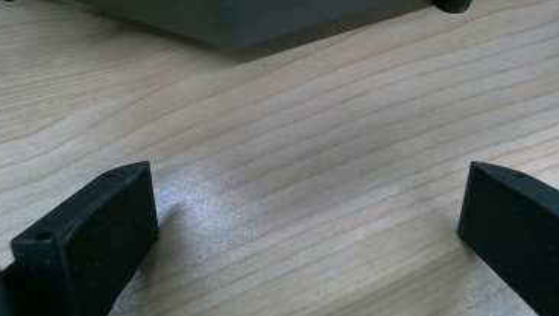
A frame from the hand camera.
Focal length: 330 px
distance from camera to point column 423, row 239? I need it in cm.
Maybe 8.2cm.
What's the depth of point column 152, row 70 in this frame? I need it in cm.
Point column 152, row 70 sits about 10.6cm away.
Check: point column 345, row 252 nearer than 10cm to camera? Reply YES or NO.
YES
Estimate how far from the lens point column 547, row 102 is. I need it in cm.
10.3cm.
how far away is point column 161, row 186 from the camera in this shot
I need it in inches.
Looks like 3.4in.
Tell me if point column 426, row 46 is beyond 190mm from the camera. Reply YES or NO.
NO
